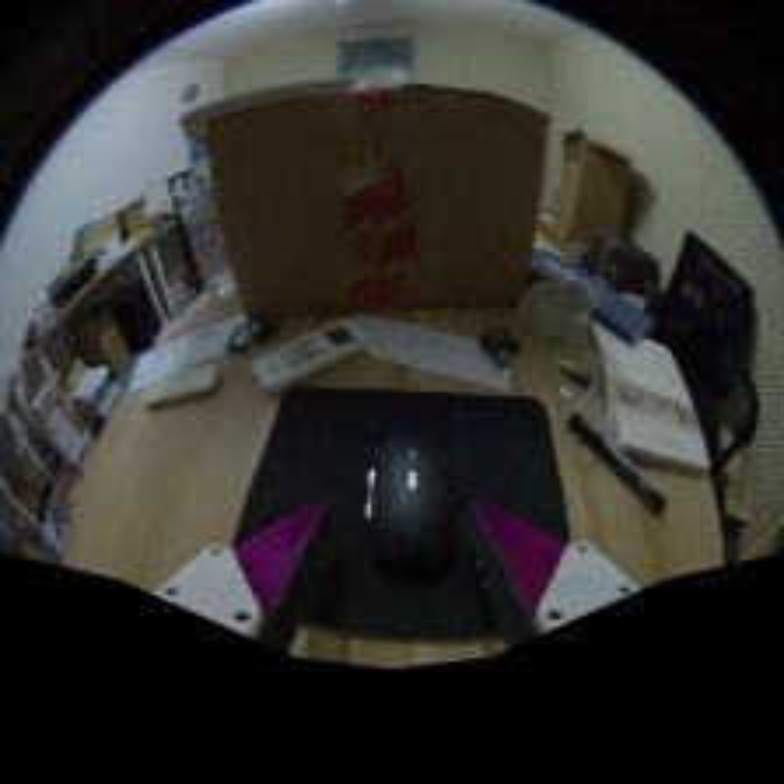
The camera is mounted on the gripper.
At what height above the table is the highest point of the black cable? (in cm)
1.7 centimeters
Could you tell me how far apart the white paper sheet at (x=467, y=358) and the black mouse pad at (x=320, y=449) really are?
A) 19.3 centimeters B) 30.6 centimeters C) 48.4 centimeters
A) 19.3 centimeters
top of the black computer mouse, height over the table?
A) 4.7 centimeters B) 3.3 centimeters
A) 4.7 centimeters
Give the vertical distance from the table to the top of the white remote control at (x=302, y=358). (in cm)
1.9 centimeters
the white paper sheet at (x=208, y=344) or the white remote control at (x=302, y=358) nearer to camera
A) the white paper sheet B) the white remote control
B) the white remote control
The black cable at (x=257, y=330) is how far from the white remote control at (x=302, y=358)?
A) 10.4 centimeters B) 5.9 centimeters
A) 10.4 centimeters
